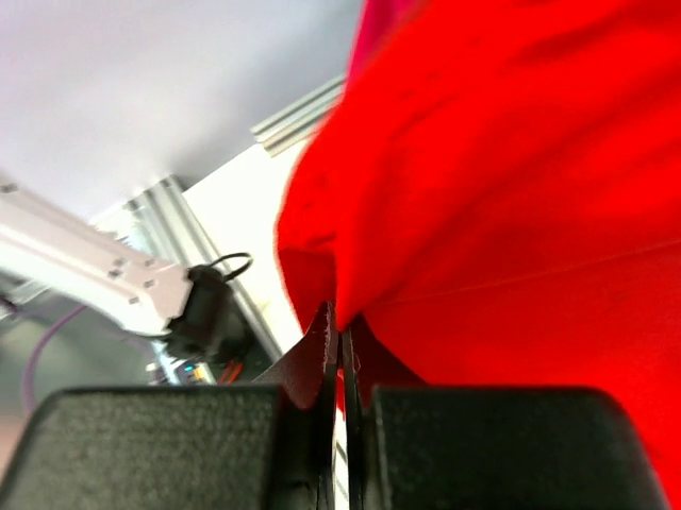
How far apart are the spot at <227, 198> and the spot at <89, 262> in real space, point to point? (Unit: centimeters) Leave out the unit.
=> 33.5
How much greater is the camera distance to the spot at <227, 198> than to the spot at <201, 335>? (Unit: centimeters) Leave out the unit.
=> 24.6
How far away does the spot at <154, 172> sit from the point where this was shot? (Unit: centimeters) Leave out the unit.
=> 64.3
What depth does the camera see the spot at <246, 245> at? (Unit: centimeters) Leave out the unit.
=> 58.4
What distance separates the spot at <13, 376> from the camera? (Unit: centimeters) Leave out the unit.
=> 55.3
What's the length of the vector from the spot at <246, 245> to the spot at <13, 376>? (Unit: centimeters) Leave out the unit.
=> 35.6
